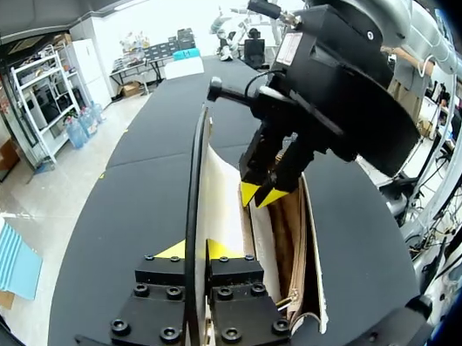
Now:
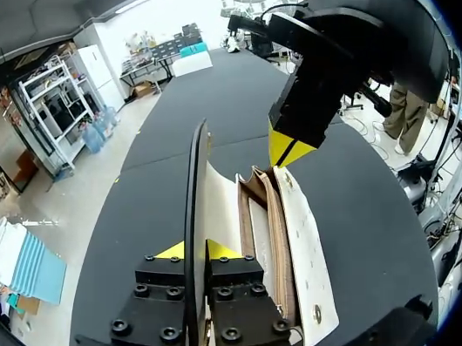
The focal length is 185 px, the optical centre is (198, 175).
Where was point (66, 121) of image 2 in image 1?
[52, 114]
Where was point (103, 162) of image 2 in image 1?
[85, 159]
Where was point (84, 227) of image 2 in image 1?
[61, 223]
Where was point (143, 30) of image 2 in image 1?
[138, 30]
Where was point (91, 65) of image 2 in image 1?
[83, 59]
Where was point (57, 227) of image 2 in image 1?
[35, 220]
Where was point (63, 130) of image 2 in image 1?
[48, 122]
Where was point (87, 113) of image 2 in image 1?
[74, 108]
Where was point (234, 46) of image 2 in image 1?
[227, 55]
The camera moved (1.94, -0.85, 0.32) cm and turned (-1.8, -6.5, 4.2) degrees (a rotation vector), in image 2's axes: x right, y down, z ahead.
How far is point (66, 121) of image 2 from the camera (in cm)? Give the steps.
Match in image 1: (52, 114)
Lens distortion: too large to triangulate
Depth: about 295.3 cm
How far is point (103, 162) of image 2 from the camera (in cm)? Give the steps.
Match in image 1: (85, 159)
Lens distortion: too large to triangulate
Depth: about 260.0 cm
